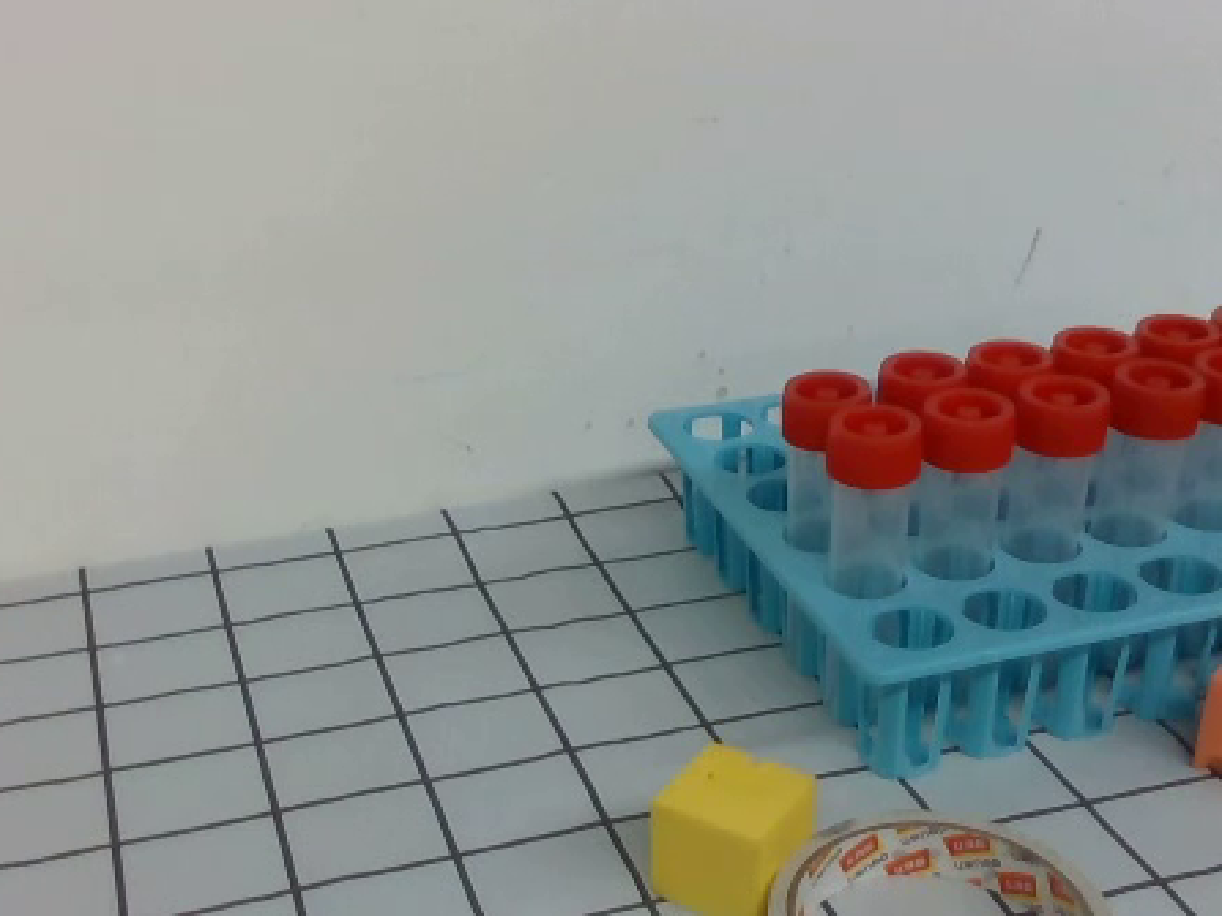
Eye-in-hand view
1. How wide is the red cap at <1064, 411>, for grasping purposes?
approximately 2.7 centimeters
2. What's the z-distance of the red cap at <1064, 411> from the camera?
approximately 51.8 centimeters
